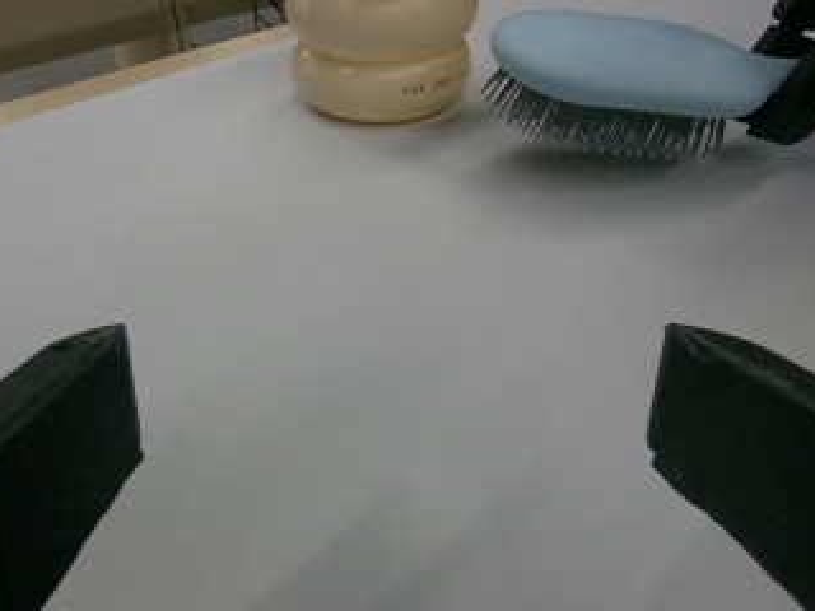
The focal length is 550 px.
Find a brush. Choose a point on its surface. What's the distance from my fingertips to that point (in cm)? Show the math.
Where the fingertips would meet: pixel (395, 342), depth ≈ 11.4 cm
Brush: pixel (635, 95), depth ≈ 23.1 cm
Ahead = object depth − fingertip depth = 23.1 − 11.4 = 11.7 cm
Right of the fingertips ≈ 11.1 cm
Down from the fingertips ≈ -9.6 cm
Total distance = √(ahead² + right² + down²) = √(11.7² + 11.1² + (-9.6)²) = 18.8 cm
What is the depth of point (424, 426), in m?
0.16
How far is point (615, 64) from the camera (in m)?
0.23
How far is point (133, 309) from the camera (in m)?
0.20
